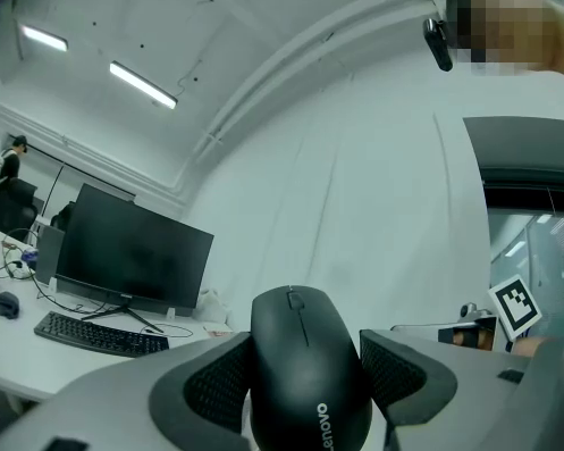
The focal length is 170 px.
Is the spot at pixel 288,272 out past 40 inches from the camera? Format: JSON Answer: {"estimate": false}
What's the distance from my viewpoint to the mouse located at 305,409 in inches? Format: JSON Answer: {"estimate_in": 2.0}
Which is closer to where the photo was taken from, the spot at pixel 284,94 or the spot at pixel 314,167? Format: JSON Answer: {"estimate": "spot at pixel 314,167"}
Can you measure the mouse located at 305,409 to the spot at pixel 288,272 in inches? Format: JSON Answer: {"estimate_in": 26.6}
